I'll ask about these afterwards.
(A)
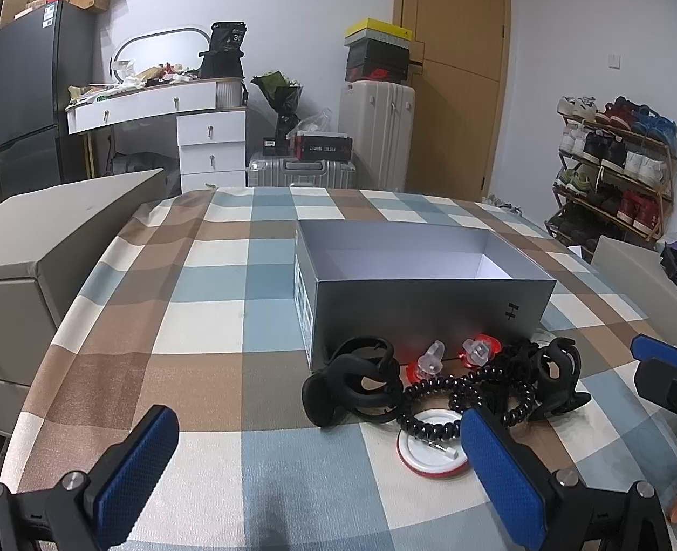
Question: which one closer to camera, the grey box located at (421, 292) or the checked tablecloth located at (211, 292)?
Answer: The grey box

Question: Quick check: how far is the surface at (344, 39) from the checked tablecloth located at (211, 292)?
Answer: Approx. 200.4 cm

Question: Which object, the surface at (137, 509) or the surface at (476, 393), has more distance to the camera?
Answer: The surface at (476, 393)

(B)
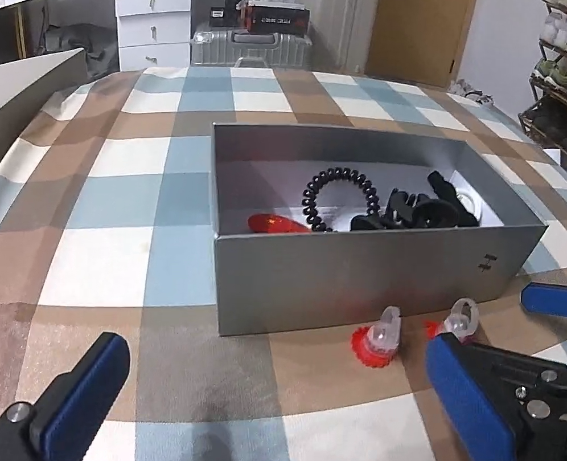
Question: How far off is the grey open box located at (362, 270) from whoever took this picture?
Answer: Approx. 14.8 cm

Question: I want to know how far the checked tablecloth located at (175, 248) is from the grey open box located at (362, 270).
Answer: Approx. 11.4 cm

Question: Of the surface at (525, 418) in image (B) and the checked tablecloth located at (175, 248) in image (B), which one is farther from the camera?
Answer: The checked tablecloth located at (175, 248) in image (B)

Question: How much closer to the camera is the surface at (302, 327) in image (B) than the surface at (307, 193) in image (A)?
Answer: 38.8 cm

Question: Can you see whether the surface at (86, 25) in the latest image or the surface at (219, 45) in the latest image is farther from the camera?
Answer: The surface at (86, 25) in the latest image

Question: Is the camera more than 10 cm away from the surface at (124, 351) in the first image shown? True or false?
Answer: True

